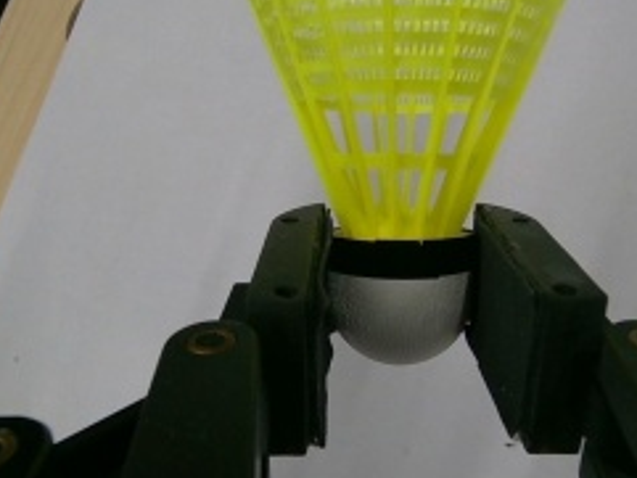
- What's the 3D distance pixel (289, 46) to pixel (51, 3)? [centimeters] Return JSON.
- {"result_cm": 34.5}
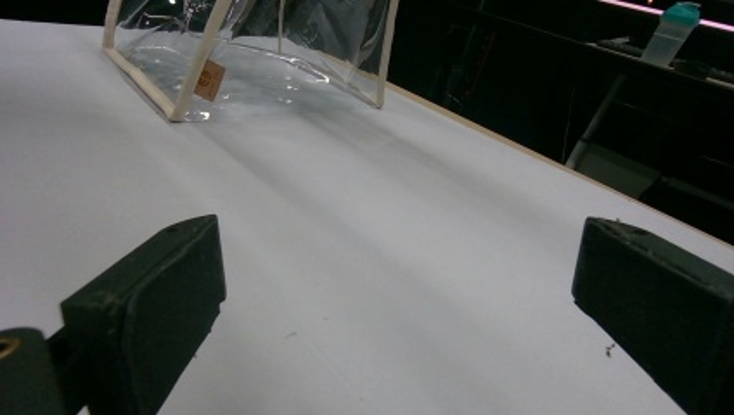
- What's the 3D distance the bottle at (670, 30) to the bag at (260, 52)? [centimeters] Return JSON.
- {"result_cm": 114.7}
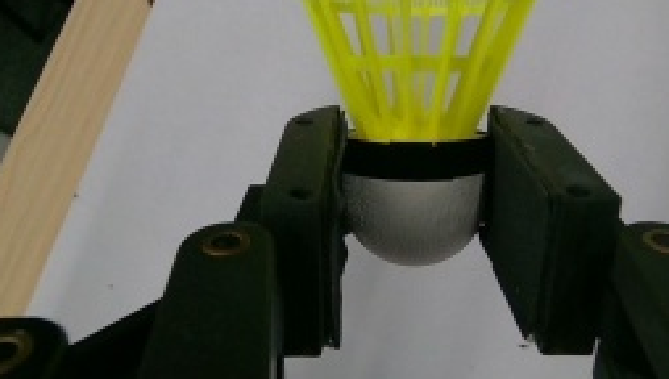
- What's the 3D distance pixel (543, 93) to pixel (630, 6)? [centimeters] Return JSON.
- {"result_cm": 5.2}
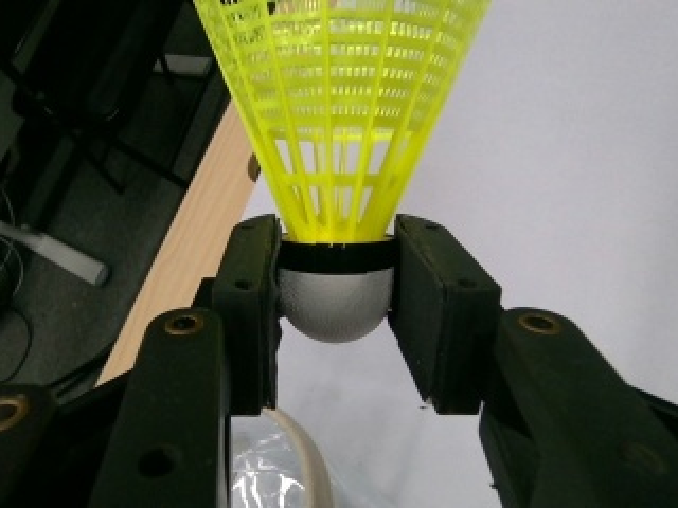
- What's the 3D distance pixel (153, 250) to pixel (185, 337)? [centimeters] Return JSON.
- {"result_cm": 134.7}
